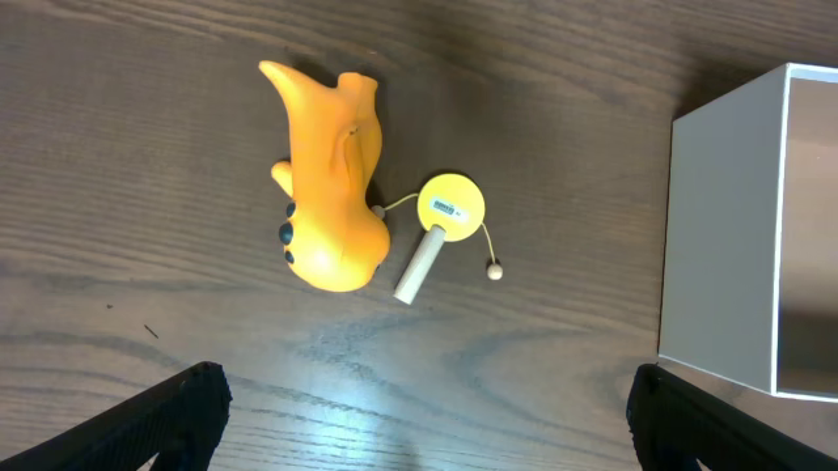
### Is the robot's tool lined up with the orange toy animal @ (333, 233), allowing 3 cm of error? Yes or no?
no

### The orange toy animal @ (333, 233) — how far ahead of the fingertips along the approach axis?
It's 0.156 m.

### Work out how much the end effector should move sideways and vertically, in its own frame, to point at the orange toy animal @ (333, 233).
The gripper should go 0.052 m left and 0.037 m down.

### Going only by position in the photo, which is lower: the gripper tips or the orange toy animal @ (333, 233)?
The gripper tips are lower in the photo.

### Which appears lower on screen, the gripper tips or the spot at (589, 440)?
The spot at (589, 440) is lower in the image.

